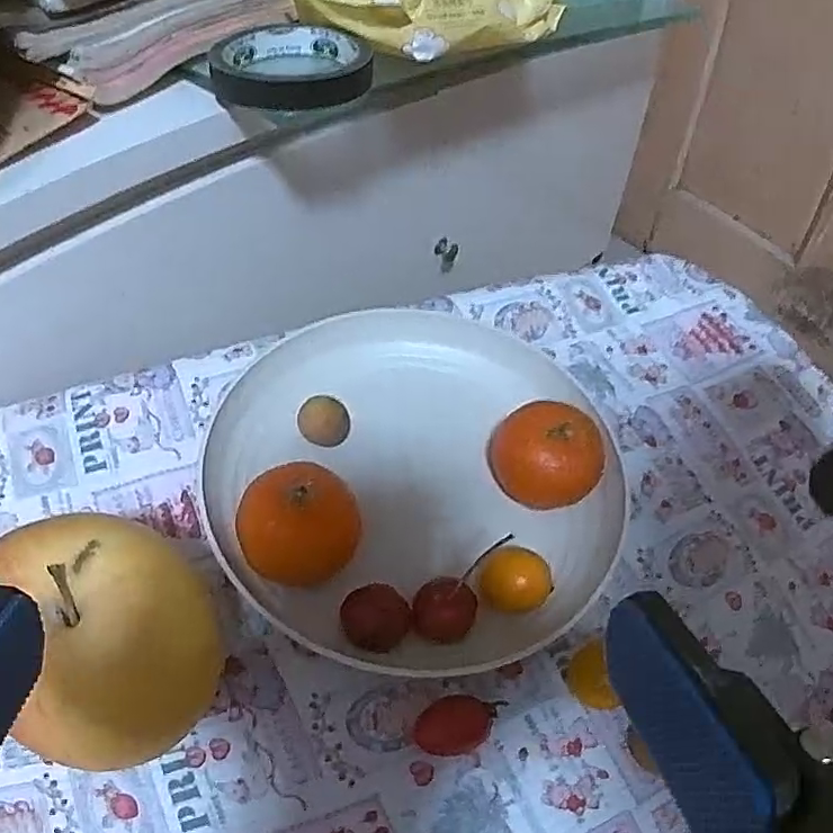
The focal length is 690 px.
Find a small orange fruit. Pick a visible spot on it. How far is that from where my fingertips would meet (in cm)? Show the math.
Where the fingertips would meet: at (317, 575), depth ≈ 13.1 cm
Small orange fruit: at (294, 516), depth ≈ 26.5 cm
Forward = object depth − fingertip depth = 26.5 − 13.1 = 13.4 cm
Right of the fingertips ≈ -0.9 cm
Down from the fingertips ≈ 1.2 cm
Total distance = √(forward² + right² + down²) = √(13.4² + (-0.9)² + 1.2²) = 13.5 cm
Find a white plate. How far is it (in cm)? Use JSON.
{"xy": [424, 383], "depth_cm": 35.8}
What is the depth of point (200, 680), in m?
0.21
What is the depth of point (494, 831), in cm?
21.8
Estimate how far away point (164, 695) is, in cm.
19.8
